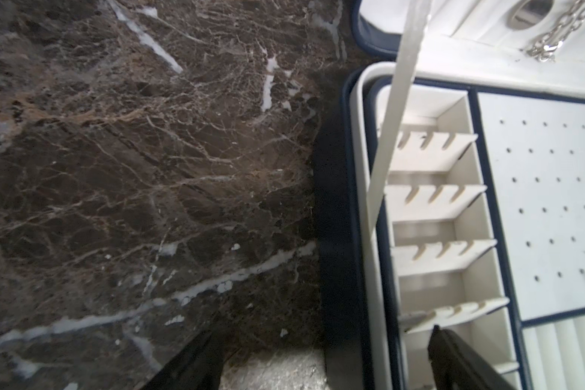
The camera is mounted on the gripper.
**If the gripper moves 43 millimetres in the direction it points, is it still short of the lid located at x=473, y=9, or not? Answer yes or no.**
Yes.

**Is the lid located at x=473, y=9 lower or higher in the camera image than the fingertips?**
Higher.

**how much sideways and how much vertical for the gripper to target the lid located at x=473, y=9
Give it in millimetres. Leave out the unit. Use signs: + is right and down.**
[70, -109]

